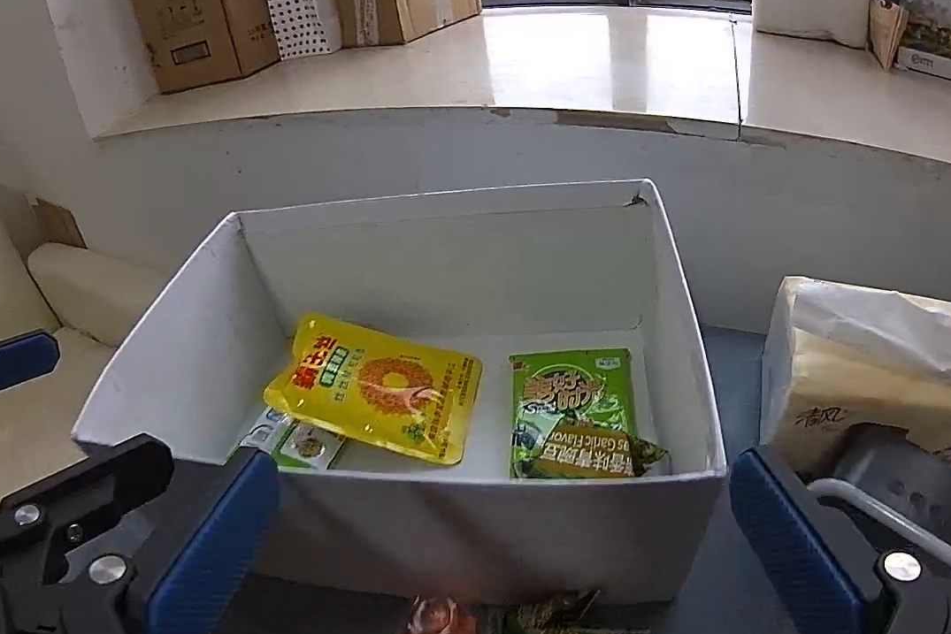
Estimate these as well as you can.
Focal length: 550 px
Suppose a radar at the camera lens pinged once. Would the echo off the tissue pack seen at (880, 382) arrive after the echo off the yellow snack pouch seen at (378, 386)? no
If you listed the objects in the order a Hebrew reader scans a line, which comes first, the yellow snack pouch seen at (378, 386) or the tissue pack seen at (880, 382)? the tissue pack
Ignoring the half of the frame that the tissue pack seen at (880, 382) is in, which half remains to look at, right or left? left
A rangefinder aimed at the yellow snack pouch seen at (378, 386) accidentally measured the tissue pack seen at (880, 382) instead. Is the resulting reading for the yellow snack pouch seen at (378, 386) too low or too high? too low
